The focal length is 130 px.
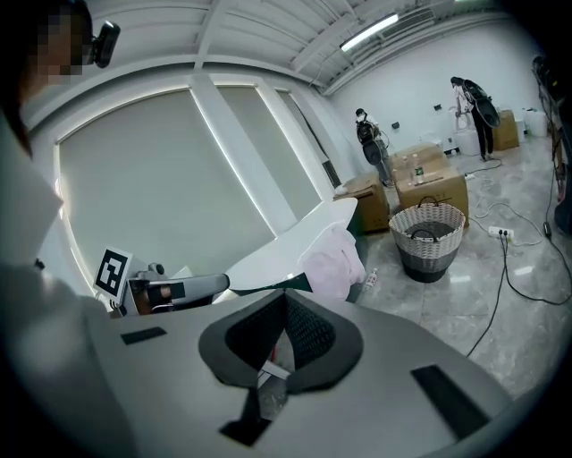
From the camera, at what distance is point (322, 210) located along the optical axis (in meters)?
1.447

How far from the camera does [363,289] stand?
828mm

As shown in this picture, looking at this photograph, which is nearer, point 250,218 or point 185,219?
point 185,219

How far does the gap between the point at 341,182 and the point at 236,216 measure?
2.103m

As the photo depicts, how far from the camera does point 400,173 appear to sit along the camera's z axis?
1036 mm

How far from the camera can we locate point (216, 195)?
43.00 inches

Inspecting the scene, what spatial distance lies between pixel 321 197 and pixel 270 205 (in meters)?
1.004

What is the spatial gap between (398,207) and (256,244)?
5.976 feet

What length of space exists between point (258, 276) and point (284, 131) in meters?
1.861

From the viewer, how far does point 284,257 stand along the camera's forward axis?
3.661 ft

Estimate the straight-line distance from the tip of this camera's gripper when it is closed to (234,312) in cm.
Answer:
4.8

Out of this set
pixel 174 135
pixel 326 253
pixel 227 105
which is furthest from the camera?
pixel 227 105

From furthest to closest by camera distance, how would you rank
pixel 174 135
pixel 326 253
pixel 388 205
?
1. pixel 388 205
2. pixel 174 135
3. pixel 326 253

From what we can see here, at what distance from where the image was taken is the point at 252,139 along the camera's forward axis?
136.7 cm

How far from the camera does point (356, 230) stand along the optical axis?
2.956ft

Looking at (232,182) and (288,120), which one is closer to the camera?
(232,182)

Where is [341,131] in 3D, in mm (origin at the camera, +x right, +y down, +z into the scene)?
(1188, -2055, 2522)

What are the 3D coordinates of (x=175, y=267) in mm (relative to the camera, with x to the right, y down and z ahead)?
(-841, 322, 814)

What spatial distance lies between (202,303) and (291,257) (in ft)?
3.398

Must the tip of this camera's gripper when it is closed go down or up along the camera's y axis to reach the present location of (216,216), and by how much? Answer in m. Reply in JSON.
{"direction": "up", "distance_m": 0.114}

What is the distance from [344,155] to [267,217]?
206.2 centimetres

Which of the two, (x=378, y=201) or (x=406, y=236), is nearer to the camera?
(x=406, y=236)

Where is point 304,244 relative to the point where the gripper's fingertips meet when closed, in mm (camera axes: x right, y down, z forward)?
(163, 144, 1170)

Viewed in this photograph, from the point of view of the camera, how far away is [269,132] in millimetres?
1538

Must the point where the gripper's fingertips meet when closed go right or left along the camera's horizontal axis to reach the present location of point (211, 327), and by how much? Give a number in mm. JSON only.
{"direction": "left", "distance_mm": 28}

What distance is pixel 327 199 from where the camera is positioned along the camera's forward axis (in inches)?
74.60

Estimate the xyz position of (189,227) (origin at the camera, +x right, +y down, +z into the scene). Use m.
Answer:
(-0.776, 0.028, 0.921)
